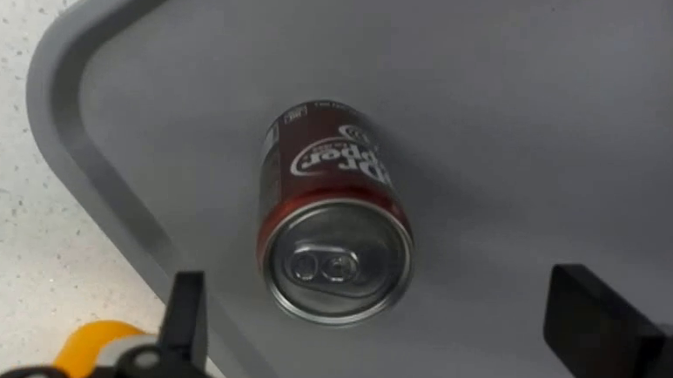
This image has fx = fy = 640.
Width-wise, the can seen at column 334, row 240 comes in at 5.2 centimetres.
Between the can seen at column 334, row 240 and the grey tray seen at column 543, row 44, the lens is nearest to the can.
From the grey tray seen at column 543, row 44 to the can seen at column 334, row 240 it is 15.3 centimetres.
